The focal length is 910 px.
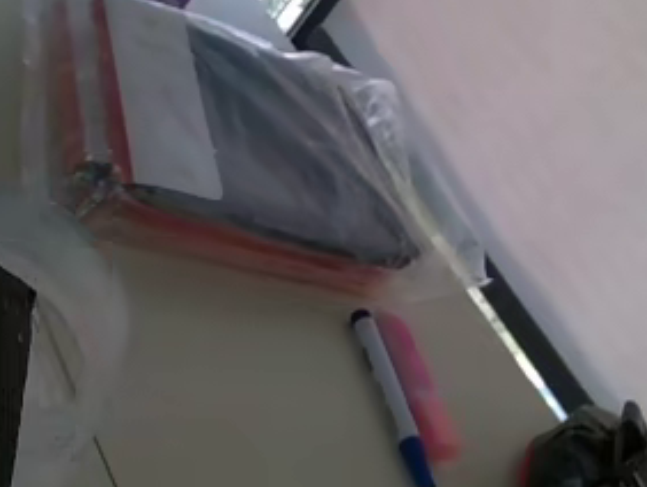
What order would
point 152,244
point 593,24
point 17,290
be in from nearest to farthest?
point 17,290
point 152,244
point 593,24

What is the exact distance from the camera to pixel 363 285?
2.063 feet

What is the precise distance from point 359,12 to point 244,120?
20.01 inches

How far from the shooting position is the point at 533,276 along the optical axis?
36.57 inches

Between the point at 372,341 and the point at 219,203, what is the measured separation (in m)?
0.15

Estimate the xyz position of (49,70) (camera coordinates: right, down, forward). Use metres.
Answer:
(-0.163, -0.104, 0.522)

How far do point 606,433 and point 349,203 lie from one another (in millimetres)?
220

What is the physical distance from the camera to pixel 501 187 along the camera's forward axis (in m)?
0.94

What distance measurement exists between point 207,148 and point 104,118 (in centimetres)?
6.3

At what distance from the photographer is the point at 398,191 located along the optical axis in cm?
64.0

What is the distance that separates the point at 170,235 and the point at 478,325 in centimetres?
30.9

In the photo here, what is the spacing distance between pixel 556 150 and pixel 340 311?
0.38 m

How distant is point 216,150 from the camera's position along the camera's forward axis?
1.738 feet

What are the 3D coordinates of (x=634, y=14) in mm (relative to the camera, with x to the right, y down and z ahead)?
(288, -213, 848)

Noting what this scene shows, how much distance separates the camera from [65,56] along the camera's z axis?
1.707 ft

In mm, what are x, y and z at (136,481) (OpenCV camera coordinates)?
(-88, 111, 422)

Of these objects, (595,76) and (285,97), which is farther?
(595,76)

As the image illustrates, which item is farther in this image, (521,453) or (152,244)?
(521,453)

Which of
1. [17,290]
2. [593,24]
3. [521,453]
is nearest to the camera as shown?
[17,290]

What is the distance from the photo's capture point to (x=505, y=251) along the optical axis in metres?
0.94

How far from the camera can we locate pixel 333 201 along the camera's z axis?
584 mm

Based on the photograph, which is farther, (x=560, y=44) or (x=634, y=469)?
(x=560, y=44)

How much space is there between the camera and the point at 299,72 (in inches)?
24.80
